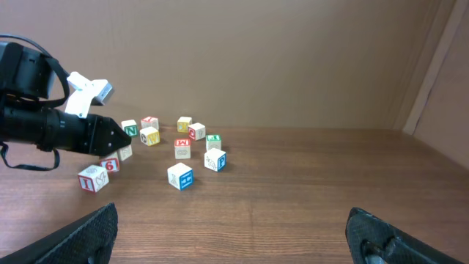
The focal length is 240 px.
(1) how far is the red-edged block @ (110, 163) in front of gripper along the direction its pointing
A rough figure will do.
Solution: About 0.29 m, forward only.
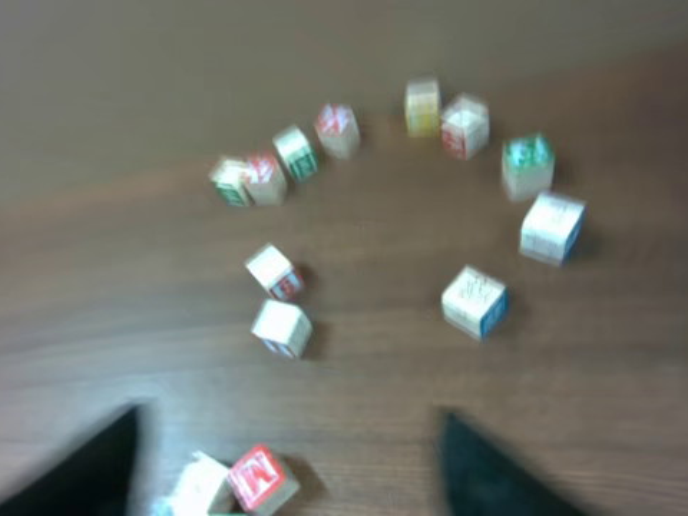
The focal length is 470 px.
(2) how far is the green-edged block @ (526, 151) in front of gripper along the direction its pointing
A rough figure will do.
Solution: About 0.29 m, forward only.
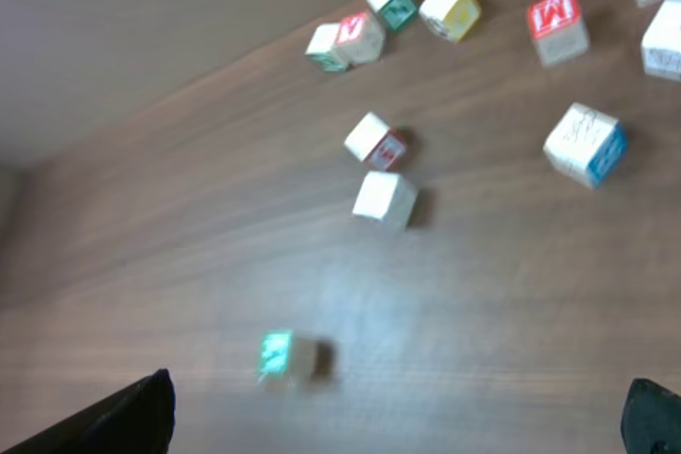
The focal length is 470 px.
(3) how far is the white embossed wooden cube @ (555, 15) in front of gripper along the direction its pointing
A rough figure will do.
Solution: About 0.26 m, forward only.
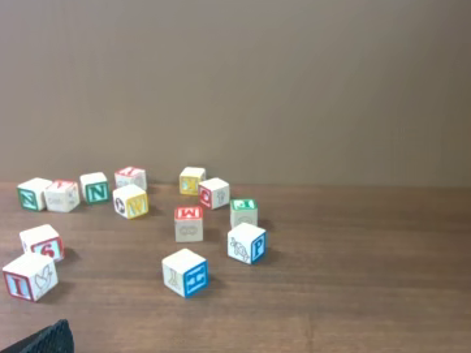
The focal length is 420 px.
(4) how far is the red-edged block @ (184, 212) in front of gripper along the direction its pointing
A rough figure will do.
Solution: About 0.36 m, forward only.
